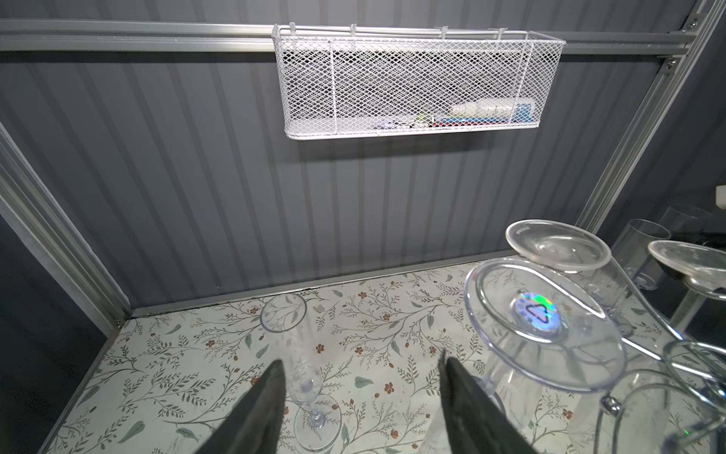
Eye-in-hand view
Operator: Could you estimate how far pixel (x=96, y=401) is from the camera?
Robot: About 41.2 centimetres.
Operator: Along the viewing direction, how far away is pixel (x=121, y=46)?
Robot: About 33.7 centimetres.
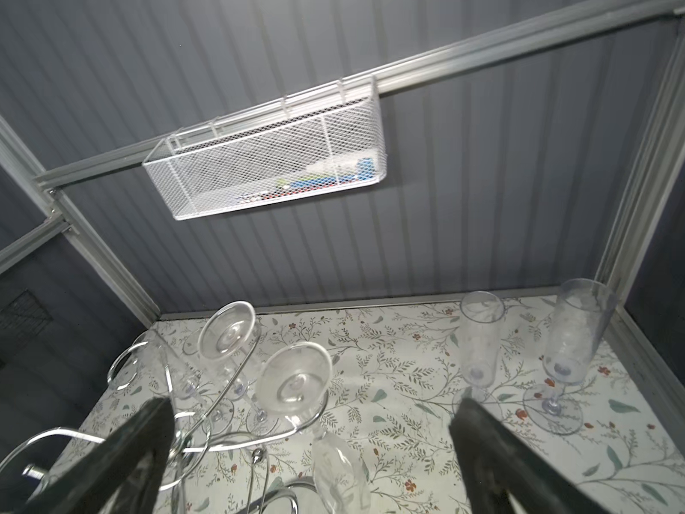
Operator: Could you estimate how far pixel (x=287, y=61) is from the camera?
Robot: About 45.0 centimetres.
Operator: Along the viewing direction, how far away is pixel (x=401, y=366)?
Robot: About 58.8 centimetres.
